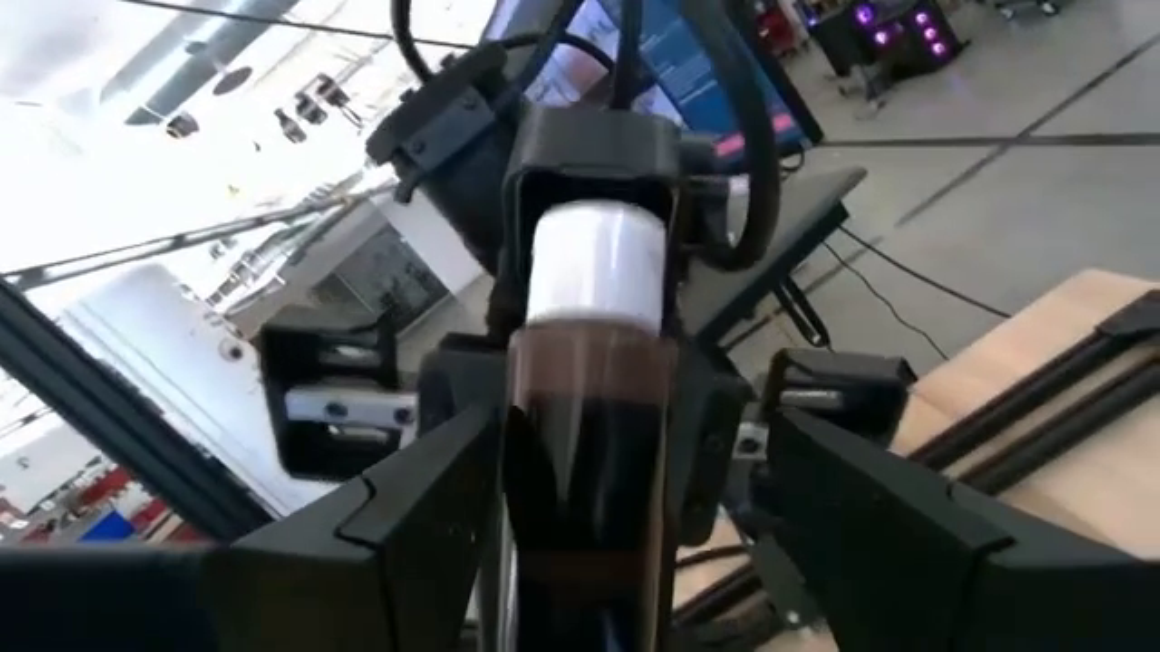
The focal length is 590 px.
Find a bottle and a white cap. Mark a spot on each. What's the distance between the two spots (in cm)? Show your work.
Bottle: pixel (589, 355), depth ≈ 10.0 cm
White cap: pixel (599, 245), depth ≈ 11.0 cm
Offset in the image plane ≈ 2.0 cm
Depth offset = 11.0 - 10.0 = 1.0 cm
Total distance = √(offset in the image plane² + depth offset²) = √(2.0² + 1.0²) = 2.2 cm
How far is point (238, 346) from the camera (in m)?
3.752
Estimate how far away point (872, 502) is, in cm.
7.3
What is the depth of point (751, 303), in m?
0.848
